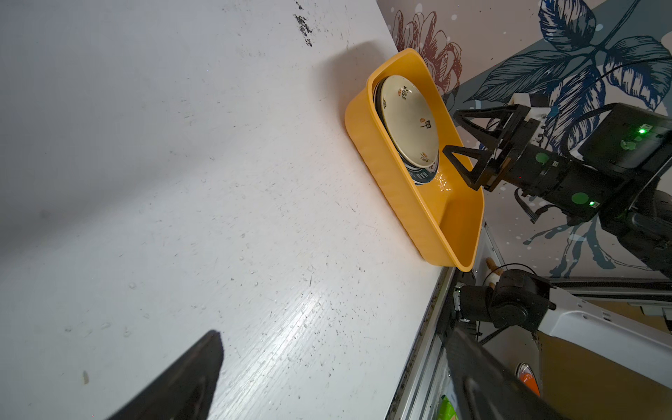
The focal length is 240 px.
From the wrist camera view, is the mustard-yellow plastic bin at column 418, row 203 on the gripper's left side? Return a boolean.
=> false
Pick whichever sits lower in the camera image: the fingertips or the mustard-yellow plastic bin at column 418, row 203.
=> the fingertips
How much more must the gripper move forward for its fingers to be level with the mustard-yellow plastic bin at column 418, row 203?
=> about 258 mm
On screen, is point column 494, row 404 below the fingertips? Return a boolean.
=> true
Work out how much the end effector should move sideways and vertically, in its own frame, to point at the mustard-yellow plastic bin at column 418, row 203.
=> right 131 mm, down 71 mm
